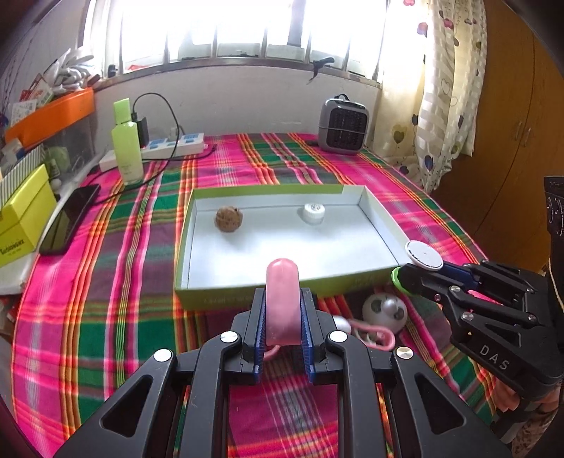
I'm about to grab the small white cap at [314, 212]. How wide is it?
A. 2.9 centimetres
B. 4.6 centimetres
A.
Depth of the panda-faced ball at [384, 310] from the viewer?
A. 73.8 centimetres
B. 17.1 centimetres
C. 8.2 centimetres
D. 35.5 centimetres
B.
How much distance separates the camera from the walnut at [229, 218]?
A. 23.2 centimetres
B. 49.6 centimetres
A.
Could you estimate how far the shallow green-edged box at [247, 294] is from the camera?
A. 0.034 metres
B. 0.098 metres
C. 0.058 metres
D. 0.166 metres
D.
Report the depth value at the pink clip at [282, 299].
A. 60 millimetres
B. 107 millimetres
B.
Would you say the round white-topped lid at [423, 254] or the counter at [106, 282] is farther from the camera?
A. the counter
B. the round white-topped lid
A.
